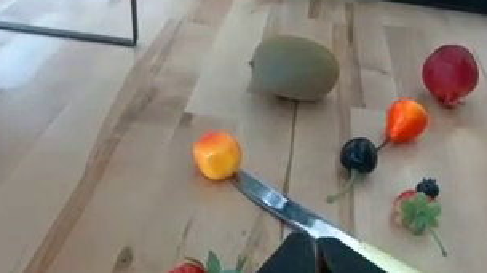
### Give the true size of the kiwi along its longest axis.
2.8 inches

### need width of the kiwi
2.0 inches

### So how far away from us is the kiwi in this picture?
16.1 inches

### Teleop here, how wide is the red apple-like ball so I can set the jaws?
1.8 inches

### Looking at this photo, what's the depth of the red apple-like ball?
17.2 inches

